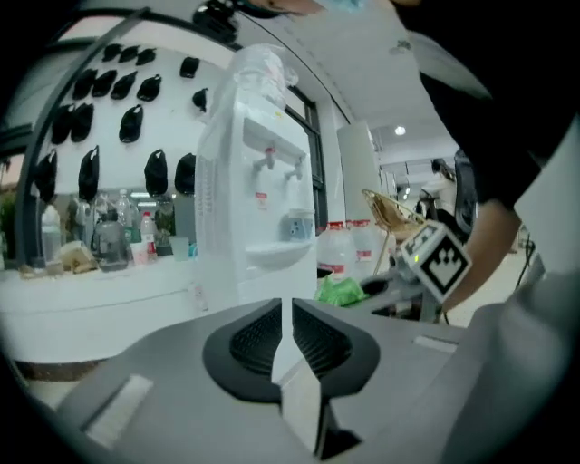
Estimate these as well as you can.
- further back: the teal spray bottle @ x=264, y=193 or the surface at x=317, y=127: Teal spray bottle not visible
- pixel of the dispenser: x=258, y=182
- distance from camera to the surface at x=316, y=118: 176.4 cm
